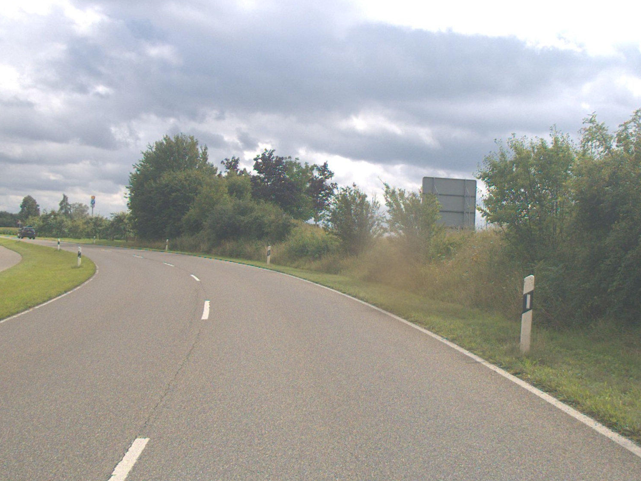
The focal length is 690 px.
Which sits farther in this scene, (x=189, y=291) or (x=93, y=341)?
(x=189, y=291)

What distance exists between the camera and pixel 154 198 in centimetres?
7176

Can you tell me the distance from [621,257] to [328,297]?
857 cm

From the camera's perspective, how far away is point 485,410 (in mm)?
6255

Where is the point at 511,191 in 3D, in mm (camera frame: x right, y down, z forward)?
(4608, -1124, 16715)

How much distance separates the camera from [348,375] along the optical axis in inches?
309

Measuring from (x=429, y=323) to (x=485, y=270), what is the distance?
24.0ft

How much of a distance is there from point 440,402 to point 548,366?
2.11 meters

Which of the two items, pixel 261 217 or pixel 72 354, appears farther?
pixel 261 217

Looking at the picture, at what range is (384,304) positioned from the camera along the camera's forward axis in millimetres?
15691

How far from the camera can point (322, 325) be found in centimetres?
1240

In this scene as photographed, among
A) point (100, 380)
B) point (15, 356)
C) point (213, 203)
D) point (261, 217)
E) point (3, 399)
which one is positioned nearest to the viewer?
point (3, 399)

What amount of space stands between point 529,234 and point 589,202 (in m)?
4.77

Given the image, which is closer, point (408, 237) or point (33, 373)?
point (33, 373)

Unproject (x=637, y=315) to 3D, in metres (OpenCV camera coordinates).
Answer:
(4.99, 1.12, 10.93)

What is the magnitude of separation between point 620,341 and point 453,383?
419 cm

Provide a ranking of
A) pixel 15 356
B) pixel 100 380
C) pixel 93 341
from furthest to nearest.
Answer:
pixel 93 341
pixel 15 356
pixel 100 380

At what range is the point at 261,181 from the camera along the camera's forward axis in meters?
70.4

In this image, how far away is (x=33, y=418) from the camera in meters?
6.16

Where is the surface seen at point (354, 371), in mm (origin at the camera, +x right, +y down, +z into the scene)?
(399, 1466, 8174)

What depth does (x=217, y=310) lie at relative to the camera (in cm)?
1481

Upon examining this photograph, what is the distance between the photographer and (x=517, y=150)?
16277 millimetres

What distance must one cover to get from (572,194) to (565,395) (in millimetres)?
5951
